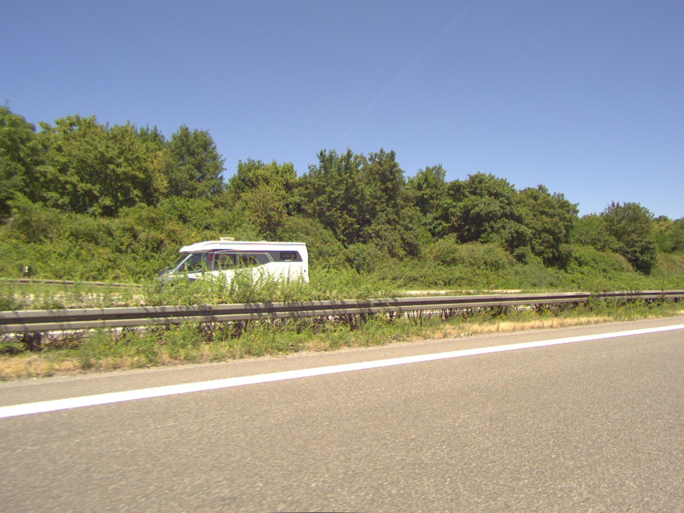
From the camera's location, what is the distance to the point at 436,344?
7.76 meters

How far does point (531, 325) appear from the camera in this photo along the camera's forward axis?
10.9 m

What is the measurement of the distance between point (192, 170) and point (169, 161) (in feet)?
7.03

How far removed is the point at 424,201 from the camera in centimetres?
5321

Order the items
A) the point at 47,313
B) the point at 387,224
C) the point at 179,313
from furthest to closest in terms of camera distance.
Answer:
the point at 387,224, the point at 179,313, the point at 47,313

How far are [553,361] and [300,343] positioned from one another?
13.2 ft

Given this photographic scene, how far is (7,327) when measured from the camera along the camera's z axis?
226 inches

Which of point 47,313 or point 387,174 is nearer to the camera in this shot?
point 47,313

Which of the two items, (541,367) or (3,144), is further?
(3,144)

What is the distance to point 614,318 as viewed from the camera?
42.5ft

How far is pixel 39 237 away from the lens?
83.7ft

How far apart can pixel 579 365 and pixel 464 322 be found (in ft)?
12.8

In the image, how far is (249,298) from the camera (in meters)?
7.87

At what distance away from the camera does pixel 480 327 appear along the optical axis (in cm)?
1003

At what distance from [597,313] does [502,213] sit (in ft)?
134

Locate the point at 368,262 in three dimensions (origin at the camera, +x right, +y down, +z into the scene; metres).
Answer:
(2.28, 0.49, 37.23)

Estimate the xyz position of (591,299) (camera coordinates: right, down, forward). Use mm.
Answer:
(8481, 1432, 14867)

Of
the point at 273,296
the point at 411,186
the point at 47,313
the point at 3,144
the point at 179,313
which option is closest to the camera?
the point at 47,313

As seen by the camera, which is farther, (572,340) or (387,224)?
(387,224)

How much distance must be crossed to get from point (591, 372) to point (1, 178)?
36.8m

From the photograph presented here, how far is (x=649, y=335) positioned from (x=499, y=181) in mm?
48026

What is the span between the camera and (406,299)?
1005 cm

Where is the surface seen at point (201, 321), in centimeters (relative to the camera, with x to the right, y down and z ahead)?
(-257, 115, 757)
